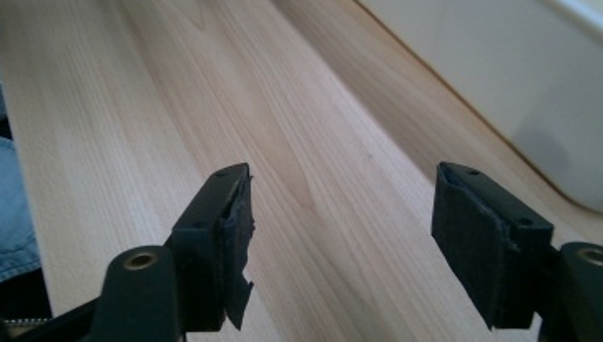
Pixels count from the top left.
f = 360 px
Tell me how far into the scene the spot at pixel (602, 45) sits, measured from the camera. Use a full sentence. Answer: The distance from the camera to the spot at pixel (602, 45) comes out to 10.4 centimetres.
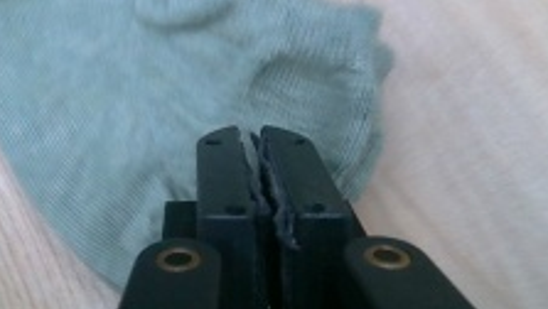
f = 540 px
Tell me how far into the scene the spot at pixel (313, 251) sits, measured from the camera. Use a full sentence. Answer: The distance from the camera to the spot at pixel (313, 251) comes out to 6.7 centimetres.
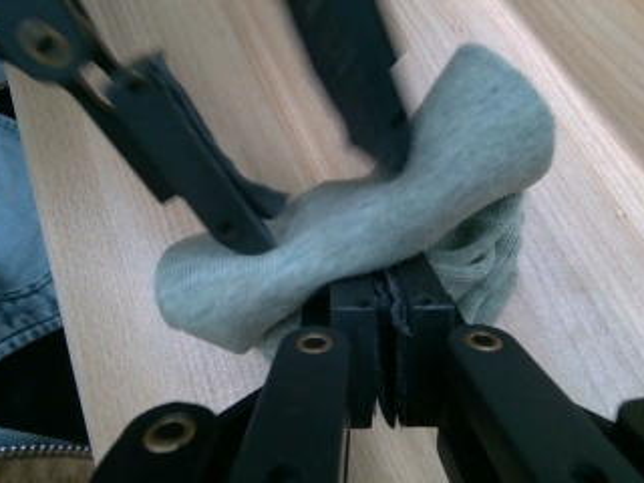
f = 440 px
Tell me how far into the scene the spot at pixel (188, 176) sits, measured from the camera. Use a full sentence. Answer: The distance from the camera to the spot at pixel (188, 176) comes out to 7.5 centimetres.
